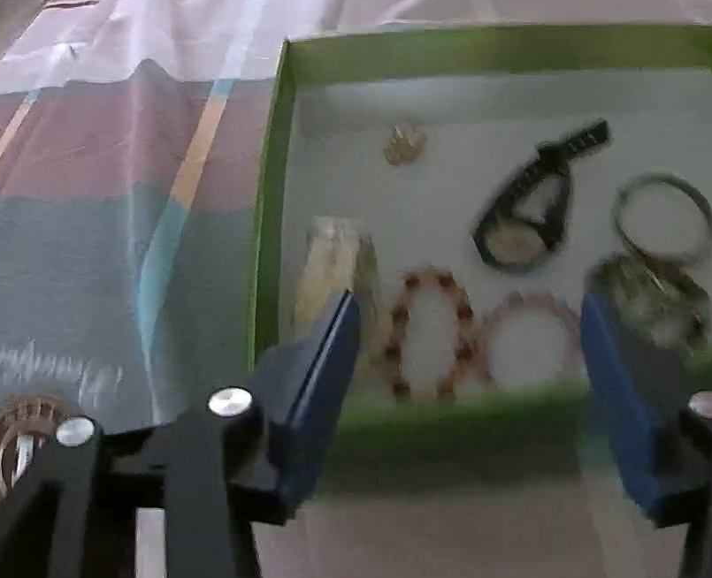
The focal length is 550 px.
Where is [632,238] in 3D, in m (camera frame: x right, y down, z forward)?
(0.145, -0.023, 0.261)

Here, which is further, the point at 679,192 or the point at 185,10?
the point at 185,10

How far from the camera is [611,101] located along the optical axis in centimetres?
28.9

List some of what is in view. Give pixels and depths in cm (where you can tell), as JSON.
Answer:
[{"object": "striped tablecloth", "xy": [112, 149], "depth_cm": 34.2}, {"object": "red-beaded bracelet", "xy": [431, 324]}, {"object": "pale pink bracelet", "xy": [533, 334]}]

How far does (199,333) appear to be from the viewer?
25.5 centimetres

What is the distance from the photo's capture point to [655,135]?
28.7 cm

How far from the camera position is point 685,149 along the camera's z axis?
28.2cm

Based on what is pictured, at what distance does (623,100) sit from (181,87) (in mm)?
312

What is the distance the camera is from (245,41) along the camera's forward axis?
1.318ft

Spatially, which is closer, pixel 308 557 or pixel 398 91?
pixel 308 557

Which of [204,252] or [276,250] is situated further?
[204,252]

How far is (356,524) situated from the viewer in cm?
20.9

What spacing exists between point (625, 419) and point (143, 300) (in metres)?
0.224

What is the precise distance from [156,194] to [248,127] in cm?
8.3

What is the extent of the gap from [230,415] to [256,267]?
114 mm

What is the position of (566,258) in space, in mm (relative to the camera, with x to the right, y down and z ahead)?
(106, -13, 261)

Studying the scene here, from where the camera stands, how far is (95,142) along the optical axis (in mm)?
349

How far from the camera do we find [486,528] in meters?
0.202
